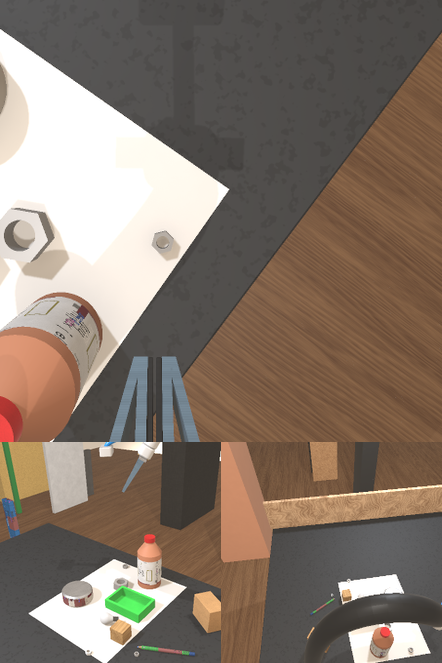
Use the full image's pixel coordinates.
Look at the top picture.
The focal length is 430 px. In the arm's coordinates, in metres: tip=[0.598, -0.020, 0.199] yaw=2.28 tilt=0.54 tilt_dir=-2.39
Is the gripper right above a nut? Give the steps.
Nut: pixel (157, 247)
Spot straight below the gripper: (163, 240)
Error right in the picture ~ -0.005 m
Error up in the picture ~ -0.004 m
Picture right, in the arm's axes = (cos(yaw), sin(yaw)) = (cos(2.28), sin(2.28)) = (-0.651, 0.759)
Picture up, in the arm's axes = (-sin(yaw), cos(yaw)) = (-0.759, -0.651)
Move = error right * picture right + error up * picture up = -0.005 * (-0.651, 0.759) + (-0.004) * (-0.759, -0.651) = (0.006, -0.001) m
Goal = tip + move = (0.598, -0.020) + (0.006, -0.001) = (0.604, -0.021) m
Length of the move = sqrt(0.006**2 + (-0.001)**2) = 0.006 m
Lined up (within 0.02 m)? 0.006 < 0.02, so yes
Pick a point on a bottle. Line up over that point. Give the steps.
Bottle: pixel (25, 380)
Spot straight below the gripper: (163, 240)
Error right in the picture ~ -0.072 m
Error up in the picture ~ -0.059 m
Picture right, in the arm's axes = (cos(yaw), sin(yaw)) = (cos(2.28), sin(2.28)) = (-0.651, 0.759)
Picture up, in the arm's axes = (-sin(yaw), cos(yaw)) = (-0.759, -0.651)
Move = error right * picture right + error up * picture up = -0.072 * (-0.651, 0.759) + (-0.059) * (-0.759, -0.651) = (0.092, -0.016) m
Goal = tip + move = (0.598, -0.020) + (0.092, -0.016) = (0.690, -0.036) m
Length of the move = sqrt(0.092**2 + (-0.016)**2) = 0.093 m
Lined up before moving (within 0.02 m)? 0.093 >= 0.02, so no
